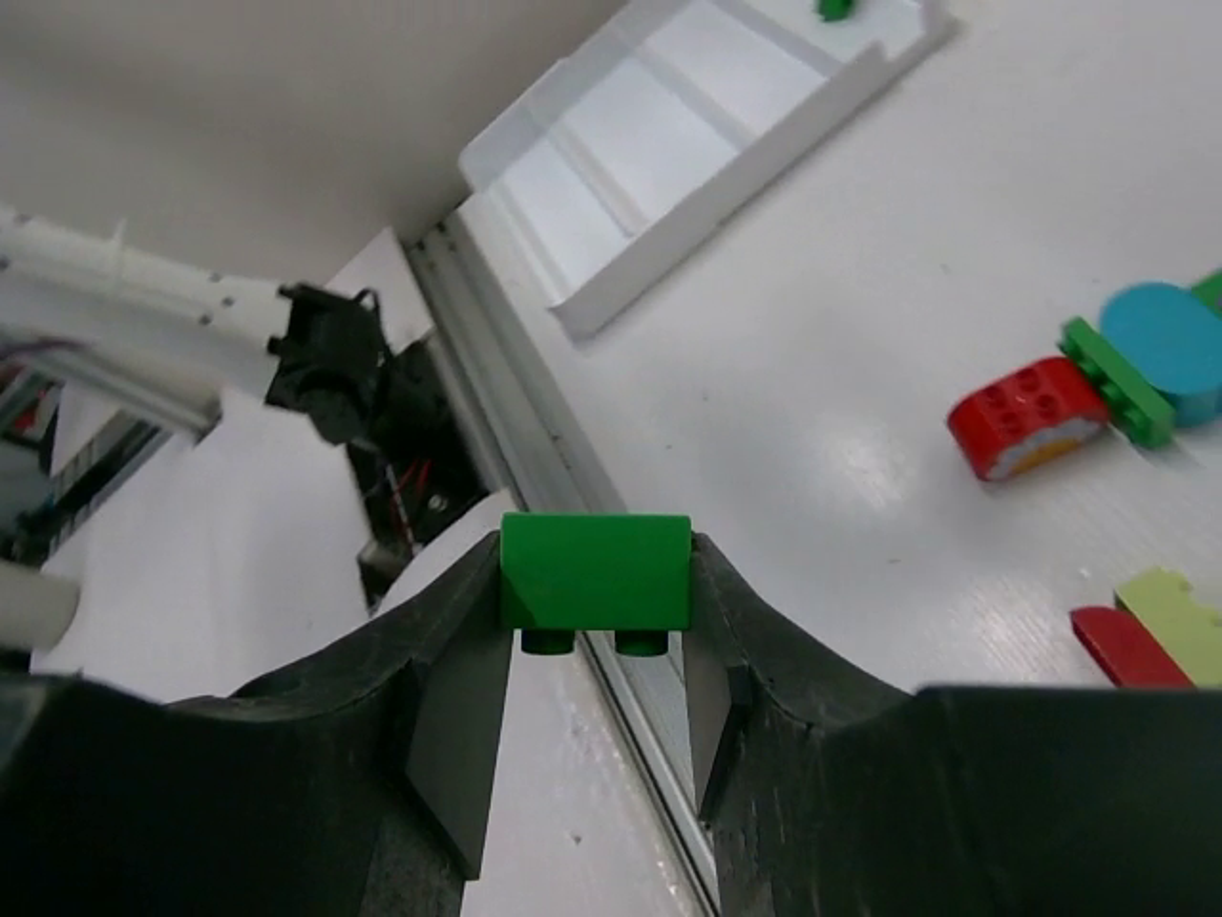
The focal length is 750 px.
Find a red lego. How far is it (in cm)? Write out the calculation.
Pixel: (1028, 419)
Opposite edges: (1008, 377), (1049, 459)
Size in the image = sqrt((1049 - 1008)^2 + (459 - 377)^2) = 92 px
Real size: about 4.4 cm
Depth = focal length * real size / size in the image = 750 * 4.4 / 92 = 35.9 cm
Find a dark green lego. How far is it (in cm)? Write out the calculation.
Pixel: (575, 572)
Opposite edges: (594, 628), (596, 515)
Size in the image = sqrt((596 - 594)^2 + (628 - 515)^2) = 113 px
Real size: about 1.9 cm
Depth = focal length * real size / size in the image = 750 * 1.9 / 113 = 12.6 cm
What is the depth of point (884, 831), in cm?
4.0
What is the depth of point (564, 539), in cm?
12.8
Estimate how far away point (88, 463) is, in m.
0.962
